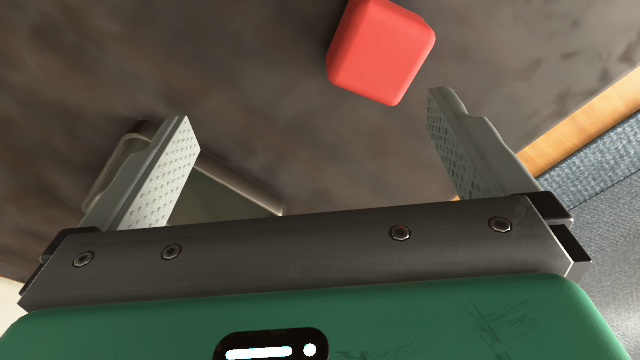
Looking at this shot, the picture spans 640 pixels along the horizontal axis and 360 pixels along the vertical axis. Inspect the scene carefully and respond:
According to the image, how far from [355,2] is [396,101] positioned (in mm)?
55

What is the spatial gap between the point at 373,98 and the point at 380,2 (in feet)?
0.156

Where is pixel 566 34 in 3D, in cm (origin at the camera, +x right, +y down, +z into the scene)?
(14.7, -8.7, 20.4)

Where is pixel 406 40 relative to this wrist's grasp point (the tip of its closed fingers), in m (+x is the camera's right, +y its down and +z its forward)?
(0.049, -0.041, 0.007)

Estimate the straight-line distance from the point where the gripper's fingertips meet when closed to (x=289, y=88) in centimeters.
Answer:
7.2

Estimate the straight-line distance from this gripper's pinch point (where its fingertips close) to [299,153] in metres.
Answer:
0.097

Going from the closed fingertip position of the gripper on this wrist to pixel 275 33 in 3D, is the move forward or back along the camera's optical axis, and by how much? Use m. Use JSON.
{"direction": "forward", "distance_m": 0.041}

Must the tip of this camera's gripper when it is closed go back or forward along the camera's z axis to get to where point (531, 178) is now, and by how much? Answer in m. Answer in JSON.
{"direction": "back", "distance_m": 0.063}

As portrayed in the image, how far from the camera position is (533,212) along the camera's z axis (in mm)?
73

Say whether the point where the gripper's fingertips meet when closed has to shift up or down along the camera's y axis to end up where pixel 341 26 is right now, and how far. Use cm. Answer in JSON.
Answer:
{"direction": "up", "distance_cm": 5.4}

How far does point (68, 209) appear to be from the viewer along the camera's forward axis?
0.964 ft

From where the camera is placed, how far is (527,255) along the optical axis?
0.065 m

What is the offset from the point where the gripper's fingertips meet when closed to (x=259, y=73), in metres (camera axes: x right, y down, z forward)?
(-0.033, -0.040, 0.056)

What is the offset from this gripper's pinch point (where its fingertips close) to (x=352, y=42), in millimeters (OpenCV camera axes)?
(22, -40, 8)

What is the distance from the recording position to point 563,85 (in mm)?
225

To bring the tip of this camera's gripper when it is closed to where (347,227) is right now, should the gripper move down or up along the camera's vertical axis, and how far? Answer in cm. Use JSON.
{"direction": "down", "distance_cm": 3.9}

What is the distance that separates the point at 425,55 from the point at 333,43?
51mm

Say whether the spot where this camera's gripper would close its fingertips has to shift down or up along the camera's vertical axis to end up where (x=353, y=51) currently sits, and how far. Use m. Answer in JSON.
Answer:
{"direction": "up", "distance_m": 0.037}

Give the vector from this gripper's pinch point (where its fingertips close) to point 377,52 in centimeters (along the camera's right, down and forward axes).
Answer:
(3.5, -3.6, 1.1)

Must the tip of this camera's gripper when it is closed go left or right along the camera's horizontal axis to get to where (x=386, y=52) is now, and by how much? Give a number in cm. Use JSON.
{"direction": "right", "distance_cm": 4.0}
